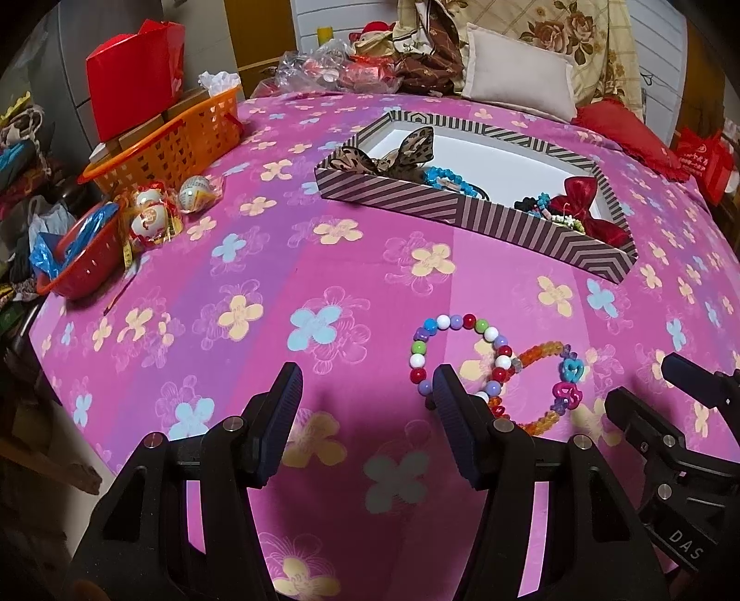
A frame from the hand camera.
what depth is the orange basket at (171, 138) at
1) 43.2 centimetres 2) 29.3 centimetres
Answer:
2) 29.3 centimetres
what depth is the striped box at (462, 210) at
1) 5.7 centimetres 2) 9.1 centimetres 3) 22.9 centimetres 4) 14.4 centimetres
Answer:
3) 22.9 centimetres
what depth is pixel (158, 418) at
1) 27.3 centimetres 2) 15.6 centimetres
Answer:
2) 15.6 centimetres
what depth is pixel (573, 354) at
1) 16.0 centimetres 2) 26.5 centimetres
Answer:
1) 16.0 centimetres
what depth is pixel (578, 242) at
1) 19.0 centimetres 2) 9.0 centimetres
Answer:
1) 19.0 centimetres
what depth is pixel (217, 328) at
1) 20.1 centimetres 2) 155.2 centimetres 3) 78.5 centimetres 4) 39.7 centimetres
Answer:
1) 20.1 centimetres
